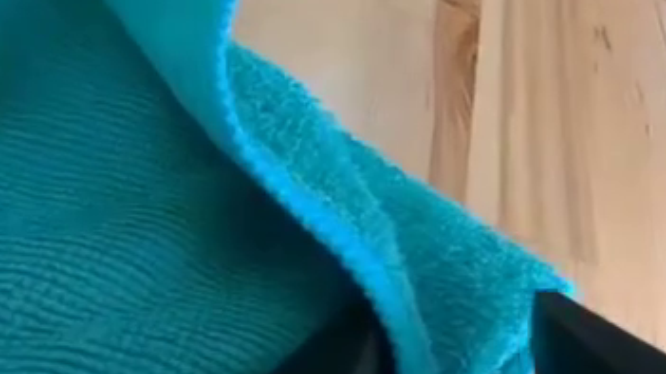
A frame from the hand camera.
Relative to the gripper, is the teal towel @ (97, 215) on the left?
Yes
